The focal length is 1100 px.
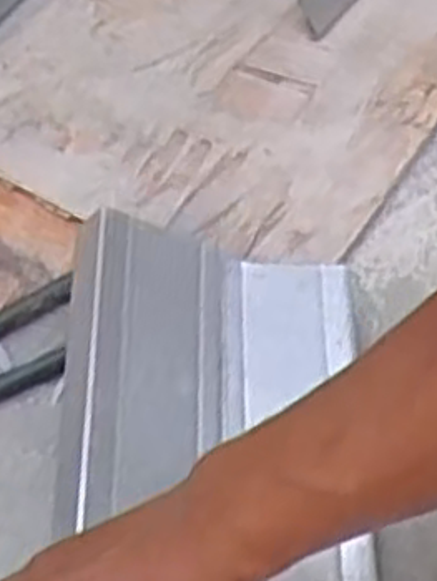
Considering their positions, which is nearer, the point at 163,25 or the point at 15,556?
the point at 15,556

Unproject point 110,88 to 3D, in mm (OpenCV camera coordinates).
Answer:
(-75, -139, 773)

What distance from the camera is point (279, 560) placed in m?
0.39

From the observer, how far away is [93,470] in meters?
0.51

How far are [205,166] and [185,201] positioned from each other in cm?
3.4

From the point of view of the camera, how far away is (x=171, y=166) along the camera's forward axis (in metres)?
0.71

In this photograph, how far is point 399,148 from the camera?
70.7 centimetres

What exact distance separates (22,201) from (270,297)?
19.4 centimetres

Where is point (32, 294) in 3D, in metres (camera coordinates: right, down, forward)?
(-0.111, 0.003, 0.661)

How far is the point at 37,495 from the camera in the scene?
1.992 feet

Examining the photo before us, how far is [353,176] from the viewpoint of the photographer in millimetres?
699

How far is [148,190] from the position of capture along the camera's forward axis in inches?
27.76

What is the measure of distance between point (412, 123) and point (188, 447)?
0.29m

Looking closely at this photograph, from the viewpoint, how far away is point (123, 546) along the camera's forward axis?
406mm

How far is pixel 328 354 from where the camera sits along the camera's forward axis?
1.952ft

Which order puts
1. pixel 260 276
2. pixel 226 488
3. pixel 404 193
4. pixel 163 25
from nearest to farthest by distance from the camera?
1. pixel 226 488
2. pixel 260 276
3. pixel 404 193
4. pixel 163 25

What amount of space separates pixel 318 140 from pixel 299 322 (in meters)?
0.17

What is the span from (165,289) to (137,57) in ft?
0.87

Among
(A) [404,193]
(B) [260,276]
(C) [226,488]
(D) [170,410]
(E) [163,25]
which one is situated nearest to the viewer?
(C) [226,488]

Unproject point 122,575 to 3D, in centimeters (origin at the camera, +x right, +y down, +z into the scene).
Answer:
(-3.5, 10.3, 39.5)

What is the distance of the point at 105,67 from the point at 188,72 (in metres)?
0.06

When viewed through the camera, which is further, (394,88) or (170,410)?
(394,88)

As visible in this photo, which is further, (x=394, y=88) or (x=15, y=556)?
(x=394, y=88)
